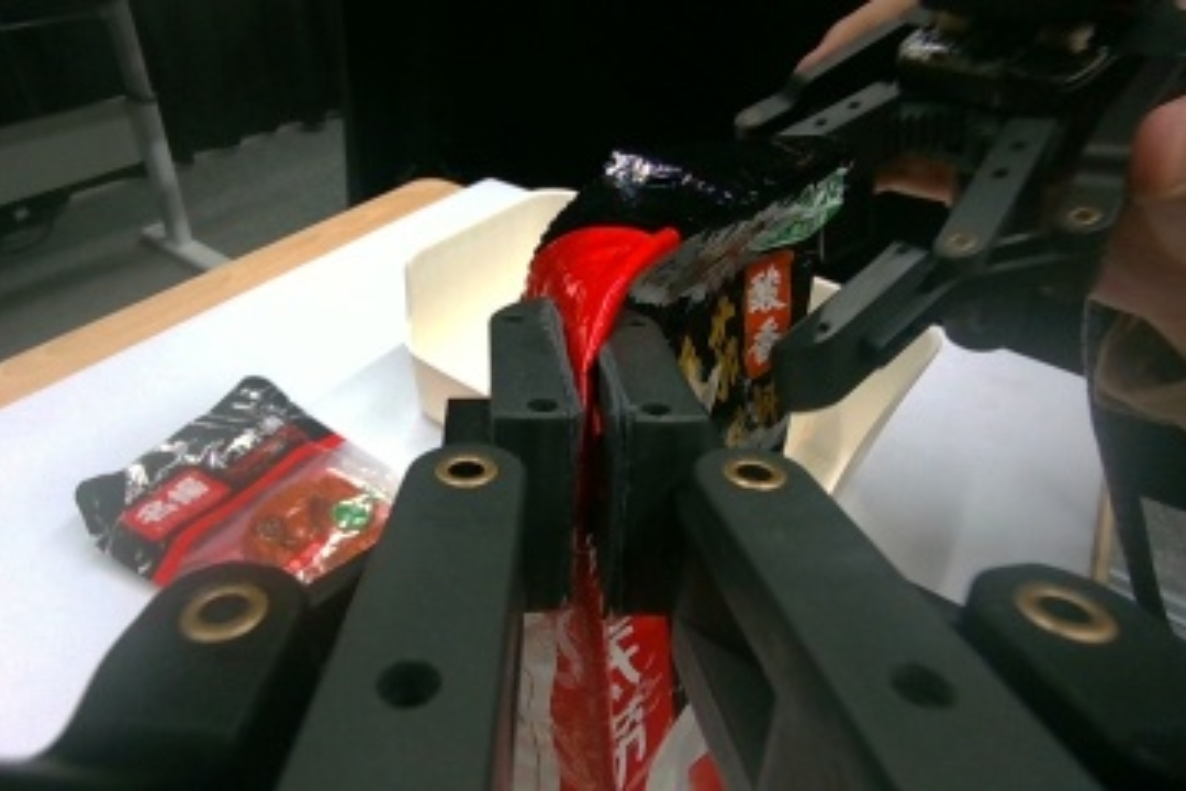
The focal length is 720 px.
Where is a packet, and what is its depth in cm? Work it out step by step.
Location: (255, 489)
Edge pixels: (136, 571), (345, 438)
Size in the image = sqrt((345 - 136)^2 + (571 - 438)^2) = 248 px
Actual size: about 11.4 cm
Depth = focal length * actual size / size in the image = 720 * 11.4 / 248 = 33.1 cm
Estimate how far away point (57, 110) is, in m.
1.84
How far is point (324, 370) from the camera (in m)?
0.44
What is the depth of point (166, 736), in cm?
4.8
